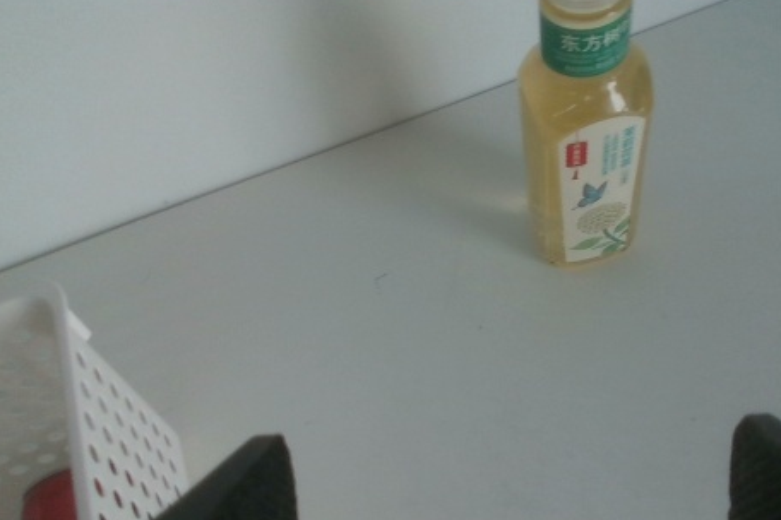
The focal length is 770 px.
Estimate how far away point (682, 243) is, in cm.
47.7
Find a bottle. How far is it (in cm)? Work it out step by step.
Pixel: (586, 81)
Edges: (523, 121), (649, 121)
Size in the image = 649 - 523 = 126 px
Physical size: about 6.1 cm
Depth = focal length * physical size / size in the image = 770 * 6.1 / 126 = 37.3 cm
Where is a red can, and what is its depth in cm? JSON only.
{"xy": [50, 519], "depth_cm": 38.0}
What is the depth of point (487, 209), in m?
0.509
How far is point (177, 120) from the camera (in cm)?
47.5
